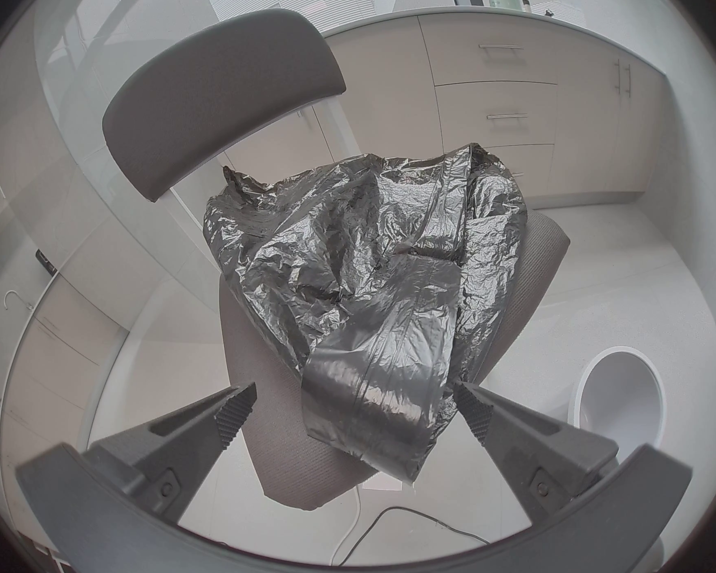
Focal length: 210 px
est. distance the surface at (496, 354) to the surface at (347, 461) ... 12.5 cm
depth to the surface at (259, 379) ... 16.4 cm
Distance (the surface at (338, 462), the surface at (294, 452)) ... 3.2 cm
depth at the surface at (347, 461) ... 11.1 cm
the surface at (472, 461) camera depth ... 36.8 cm
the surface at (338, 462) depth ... 11.1 cm
